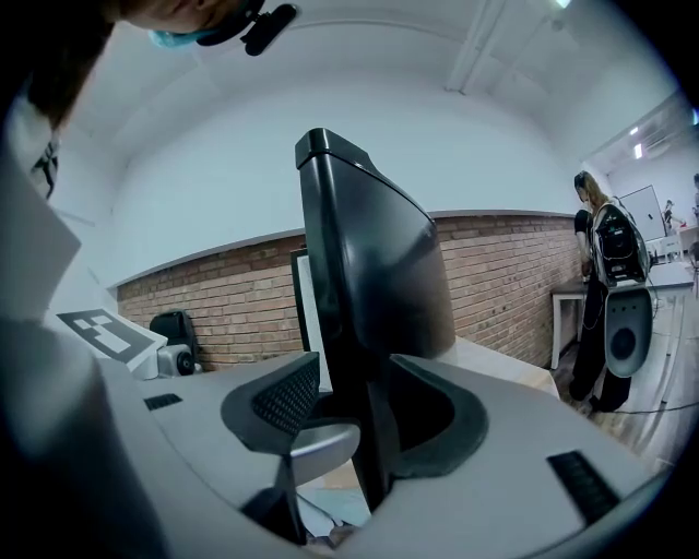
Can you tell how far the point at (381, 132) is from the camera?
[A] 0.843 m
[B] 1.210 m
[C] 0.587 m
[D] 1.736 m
A
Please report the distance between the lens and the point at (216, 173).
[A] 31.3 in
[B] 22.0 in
A
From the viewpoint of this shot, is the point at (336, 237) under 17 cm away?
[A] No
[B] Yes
B
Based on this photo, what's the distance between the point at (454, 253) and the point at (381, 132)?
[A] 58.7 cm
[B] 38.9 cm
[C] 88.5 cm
C
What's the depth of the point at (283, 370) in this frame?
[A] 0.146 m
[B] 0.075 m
B
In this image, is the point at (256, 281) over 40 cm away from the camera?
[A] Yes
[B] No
A
